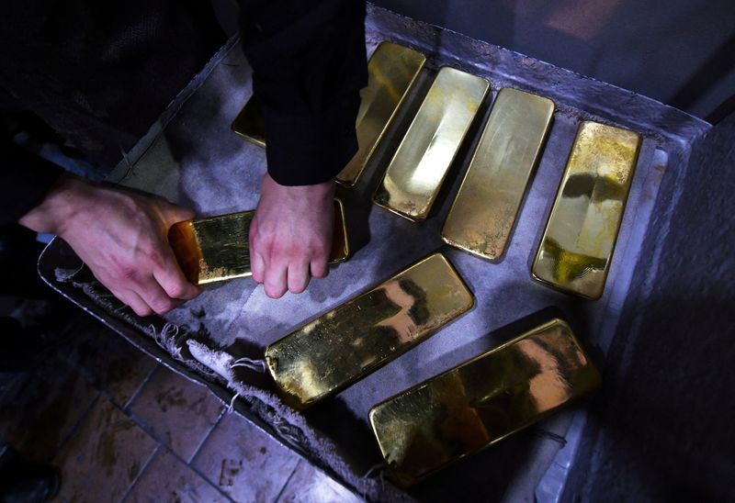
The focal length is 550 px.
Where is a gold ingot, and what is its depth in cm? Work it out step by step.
Location: (481, 402)
Endpoints: (380, 450), (582, 351)
Span in the image = sqrt((582 - 380)^2 + (450 - 351)^2) = 225 px
Actual span: about 23.5 cm
Distance from the camera = focal length * actual span / span in the image = 550 * 23.5 / 225 = 57.4 cm
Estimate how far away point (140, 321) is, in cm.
60.6
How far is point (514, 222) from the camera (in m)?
0.645
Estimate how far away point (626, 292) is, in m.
0.631
